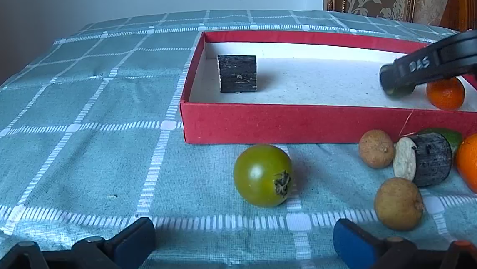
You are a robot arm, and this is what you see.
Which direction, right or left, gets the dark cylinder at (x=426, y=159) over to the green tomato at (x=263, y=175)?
Left
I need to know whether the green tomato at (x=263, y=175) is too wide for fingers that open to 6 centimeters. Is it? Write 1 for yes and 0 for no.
0
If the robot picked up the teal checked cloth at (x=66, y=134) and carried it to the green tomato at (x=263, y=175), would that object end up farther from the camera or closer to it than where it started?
Closer
